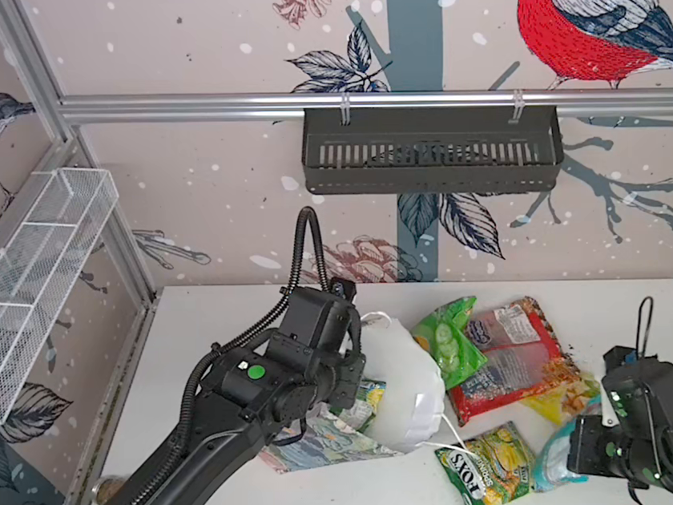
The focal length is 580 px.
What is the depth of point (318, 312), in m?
0.563
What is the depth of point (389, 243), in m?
1.202
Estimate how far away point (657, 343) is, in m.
1.134
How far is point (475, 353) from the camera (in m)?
0.932
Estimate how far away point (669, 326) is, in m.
1.165
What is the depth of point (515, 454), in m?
0.946
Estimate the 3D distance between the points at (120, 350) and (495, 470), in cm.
80.1
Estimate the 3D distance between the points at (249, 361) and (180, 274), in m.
0.802
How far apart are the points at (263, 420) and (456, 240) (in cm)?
77.6
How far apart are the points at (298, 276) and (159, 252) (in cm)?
74.8
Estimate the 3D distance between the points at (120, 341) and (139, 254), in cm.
18.3
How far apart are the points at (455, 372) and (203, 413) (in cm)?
52.6
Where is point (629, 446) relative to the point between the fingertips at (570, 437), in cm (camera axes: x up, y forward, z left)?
1.6, -15.2, -1.5
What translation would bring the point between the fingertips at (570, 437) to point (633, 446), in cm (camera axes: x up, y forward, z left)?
1.7, -16.0, -1.6
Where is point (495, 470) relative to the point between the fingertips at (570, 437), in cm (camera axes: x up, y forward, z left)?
-8.4, 18.3, 6.4
